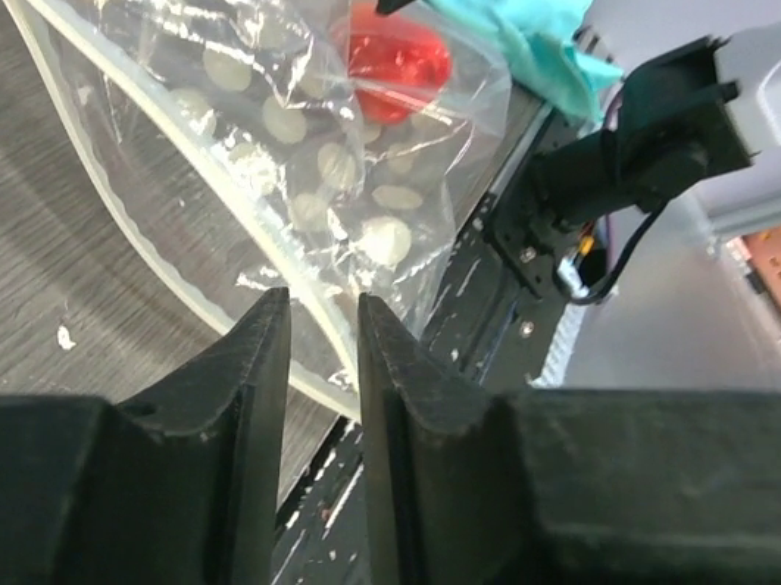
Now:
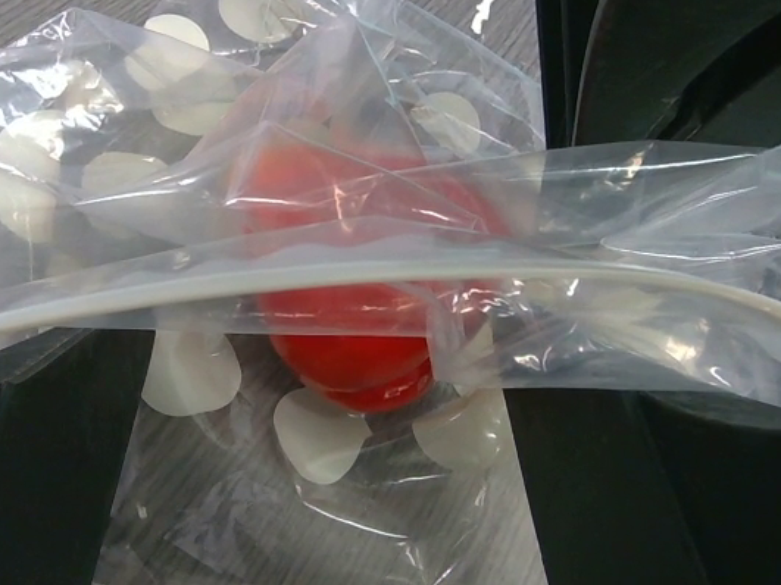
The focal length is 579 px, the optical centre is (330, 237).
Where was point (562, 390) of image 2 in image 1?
on the gripper
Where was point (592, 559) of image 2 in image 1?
on the gripper
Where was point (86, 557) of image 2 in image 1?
on the gripper
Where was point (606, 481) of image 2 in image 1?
on the gripper
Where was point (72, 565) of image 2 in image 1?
on the gripper
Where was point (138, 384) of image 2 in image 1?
on the gripper
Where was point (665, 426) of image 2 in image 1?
on the gripper
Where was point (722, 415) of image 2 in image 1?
on the gripper
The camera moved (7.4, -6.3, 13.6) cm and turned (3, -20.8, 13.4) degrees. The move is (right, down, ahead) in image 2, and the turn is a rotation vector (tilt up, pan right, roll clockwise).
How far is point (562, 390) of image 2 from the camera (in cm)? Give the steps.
In image 1: it moves with the camera, so can't triangulate
Estimated depth ≈ 10.4 cm
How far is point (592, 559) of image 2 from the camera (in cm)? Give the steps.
In image 1: it moves with the camera, so can't triangulate
Estimated depth ≈ 9.3 cm
